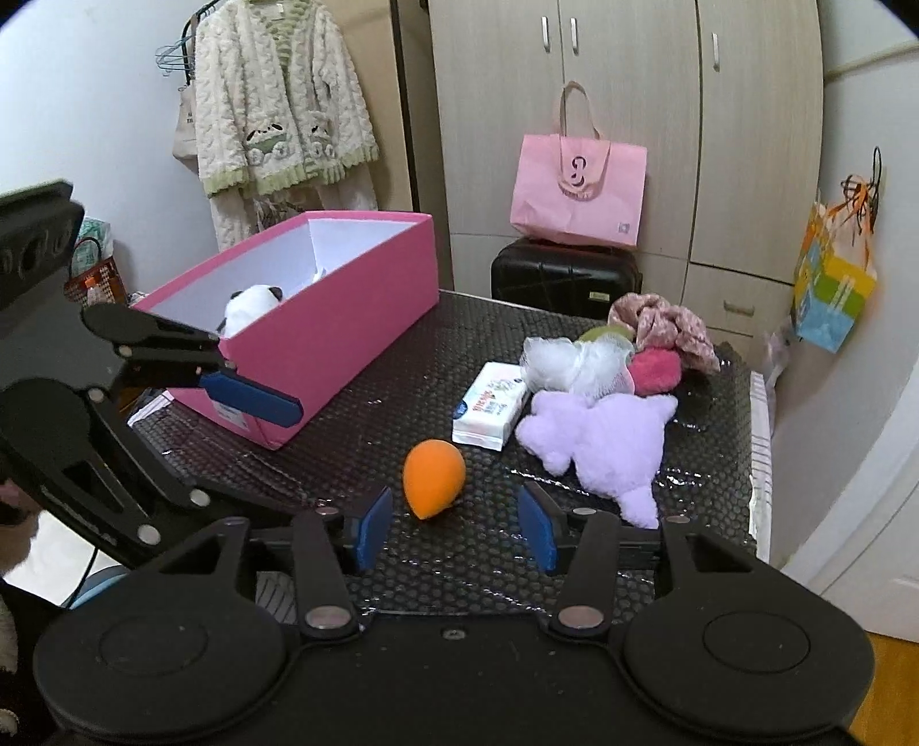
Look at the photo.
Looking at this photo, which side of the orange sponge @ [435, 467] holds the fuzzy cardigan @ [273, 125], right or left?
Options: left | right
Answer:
left
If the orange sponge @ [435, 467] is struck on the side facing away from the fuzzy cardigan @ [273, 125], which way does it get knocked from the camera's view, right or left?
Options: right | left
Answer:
left
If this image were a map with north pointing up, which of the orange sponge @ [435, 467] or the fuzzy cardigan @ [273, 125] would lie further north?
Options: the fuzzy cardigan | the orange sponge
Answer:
the fuzzy cardigan
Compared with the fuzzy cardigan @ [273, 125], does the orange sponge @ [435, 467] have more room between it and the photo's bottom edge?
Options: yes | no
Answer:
no
